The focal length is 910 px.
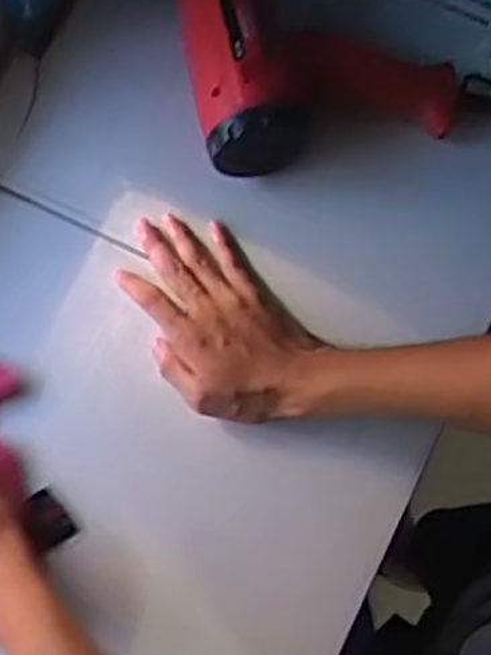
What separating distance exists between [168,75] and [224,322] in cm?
28.4

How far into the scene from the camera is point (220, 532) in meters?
0.621

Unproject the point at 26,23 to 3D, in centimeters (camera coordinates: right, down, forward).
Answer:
(-16.7, -23.0, 68.7)

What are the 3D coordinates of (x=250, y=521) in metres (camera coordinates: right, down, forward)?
(0.003, 0.134, 0.622)

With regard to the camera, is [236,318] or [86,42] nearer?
[236,318]

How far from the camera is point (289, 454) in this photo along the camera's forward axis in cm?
62.5

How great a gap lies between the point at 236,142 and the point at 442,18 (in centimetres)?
22.7

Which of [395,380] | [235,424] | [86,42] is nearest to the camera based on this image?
[395,380]

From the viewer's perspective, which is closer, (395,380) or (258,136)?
(395,380)

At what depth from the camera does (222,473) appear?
2.051 ft

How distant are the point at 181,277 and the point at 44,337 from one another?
11.0 cm

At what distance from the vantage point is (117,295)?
66.0cm

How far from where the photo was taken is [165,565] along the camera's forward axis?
61.5 centimetres

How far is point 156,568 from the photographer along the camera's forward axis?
613mm

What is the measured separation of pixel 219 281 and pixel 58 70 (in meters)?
0.240

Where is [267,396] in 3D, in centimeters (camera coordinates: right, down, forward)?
(1.4, 4.7, 61.3)

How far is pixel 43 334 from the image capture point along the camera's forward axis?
0.651 m

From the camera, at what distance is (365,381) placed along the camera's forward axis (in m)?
0.570

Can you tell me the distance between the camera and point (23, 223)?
26.53 inches

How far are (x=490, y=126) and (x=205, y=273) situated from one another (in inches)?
9.53

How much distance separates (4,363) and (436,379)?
0.301 m

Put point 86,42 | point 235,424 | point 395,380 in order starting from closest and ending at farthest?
point 395,380 → point 235,424 → point 86,42

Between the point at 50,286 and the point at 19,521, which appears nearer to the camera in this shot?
the point at 19,521
